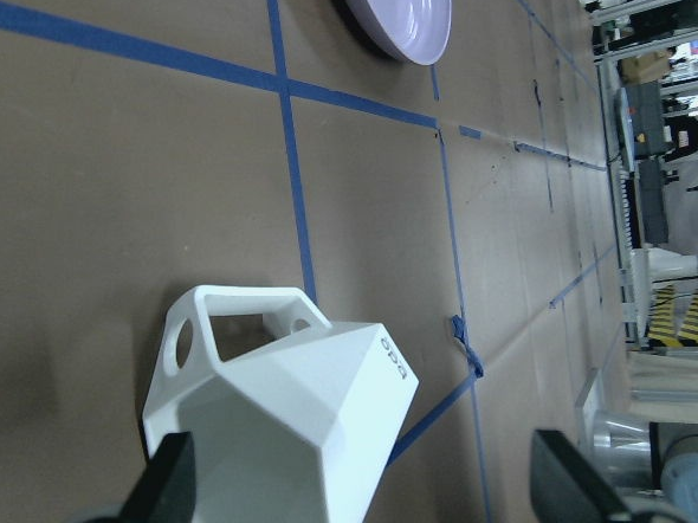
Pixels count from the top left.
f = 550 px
> Before grasping the cup, should you move the gripper right?
nope
> What depth does the camera see the cup at?
roughly 17.9 centimeters
